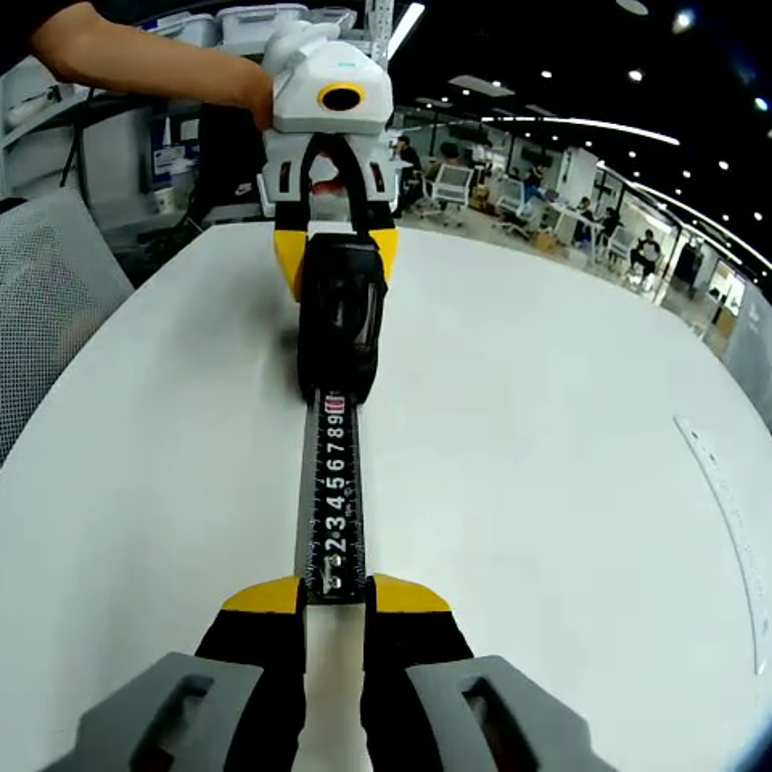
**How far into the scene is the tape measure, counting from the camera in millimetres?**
124 millimetres

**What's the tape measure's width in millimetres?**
21 millimetres

